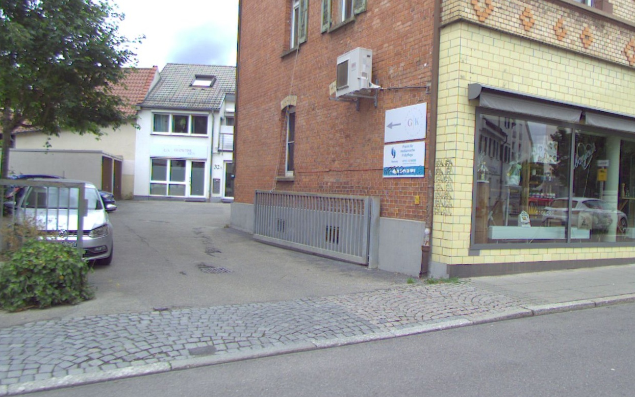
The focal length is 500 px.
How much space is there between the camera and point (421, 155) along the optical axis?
28.5ft

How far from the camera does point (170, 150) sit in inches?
1179

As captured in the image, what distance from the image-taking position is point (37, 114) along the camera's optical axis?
1917 cm

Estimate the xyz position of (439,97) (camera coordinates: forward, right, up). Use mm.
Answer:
(8301, 2028, 1607)

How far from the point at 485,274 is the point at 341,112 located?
15.4ft

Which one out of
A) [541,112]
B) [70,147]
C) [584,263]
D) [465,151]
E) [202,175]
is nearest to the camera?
[465,151]

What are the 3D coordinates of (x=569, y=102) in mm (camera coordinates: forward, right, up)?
(9445, 4773, 1756)

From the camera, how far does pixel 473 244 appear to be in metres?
8.33

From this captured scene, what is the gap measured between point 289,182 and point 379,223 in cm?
425

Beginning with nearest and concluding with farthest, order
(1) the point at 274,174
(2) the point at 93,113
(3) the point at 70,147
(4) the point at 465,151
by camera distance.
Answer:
(4) the point at 465,151
(1) the point at 274,174
(2) the point at 93,113
(3) the point at 70,147

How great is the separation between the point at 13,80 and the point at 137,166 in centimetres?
1252

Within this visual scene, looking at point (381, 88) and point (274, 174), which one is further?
point (274, 174)

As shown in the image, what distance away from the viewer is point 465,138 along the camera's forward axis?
8.22m

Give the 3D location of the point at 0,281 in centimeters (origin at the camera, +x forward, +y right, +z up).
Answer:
(573, -359, -90)

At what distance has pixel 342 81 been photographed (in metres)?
10.1

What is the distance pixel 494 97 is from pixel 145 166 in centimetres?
2540

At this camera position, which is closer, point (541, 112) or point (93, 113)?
point (541, 112)

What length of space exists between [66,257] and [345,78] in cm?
600

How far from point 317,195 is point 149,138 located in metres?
21.0

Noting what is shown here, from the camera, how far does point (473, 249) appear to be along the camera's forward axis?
27.4ft

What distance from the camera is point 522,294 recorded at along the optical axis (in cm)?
685

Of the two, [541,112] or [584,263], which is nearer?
[541,112]

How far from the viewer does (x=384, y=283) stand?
7.51 m
